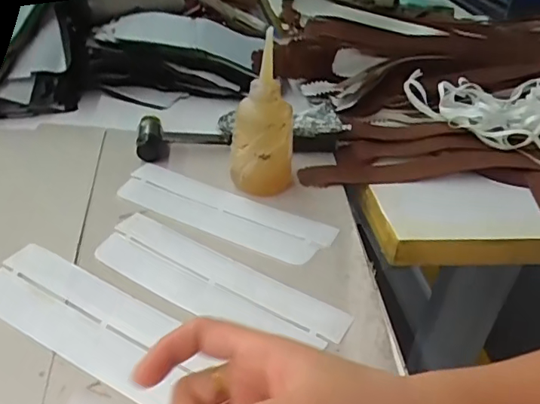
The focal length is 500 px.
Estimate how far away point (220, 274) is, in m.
0.41
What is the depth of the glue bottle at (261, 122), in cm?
50.8
